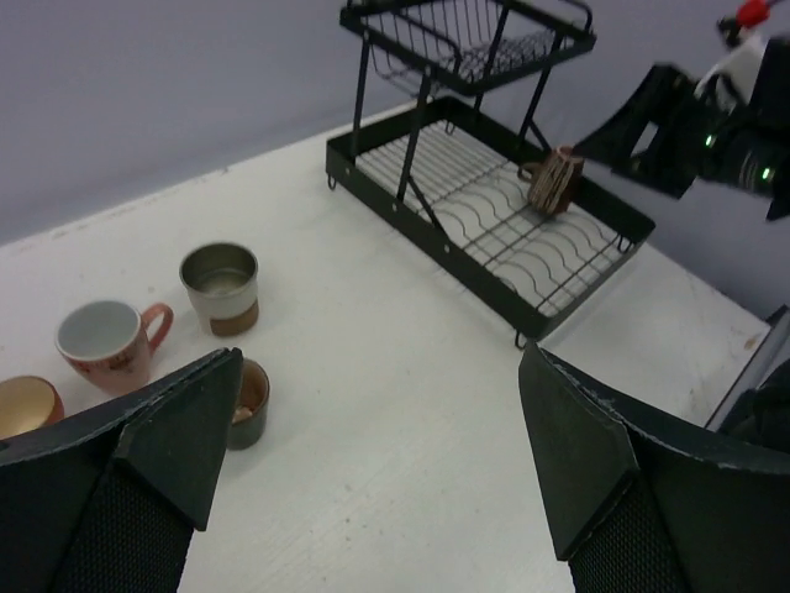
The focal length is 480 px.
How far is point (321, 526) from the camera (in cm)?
42.6
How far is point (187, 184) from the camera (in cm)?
67.8
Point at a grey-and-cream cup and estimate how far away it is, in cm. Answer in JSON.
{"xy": [220, 271], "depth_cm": 53.5}
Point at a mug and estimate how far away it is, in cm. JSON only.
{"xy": [103, 340], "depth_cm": 42.7}
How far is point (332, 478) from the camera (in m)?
0.45
